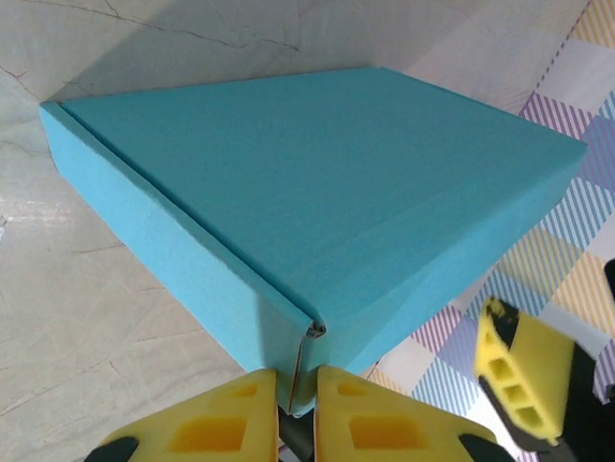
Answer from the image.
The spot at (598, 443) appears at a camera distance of 19.3 centimeters.
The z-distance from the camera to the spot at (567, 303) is 62.8 centimeters.
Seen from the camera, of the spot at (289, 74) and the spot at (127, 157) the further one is the spot at (289, 74).
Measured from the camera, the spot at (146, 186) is 11.0 centimeters away.
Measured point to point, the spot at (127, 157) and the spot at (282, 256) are 6.0 centimeters apart.
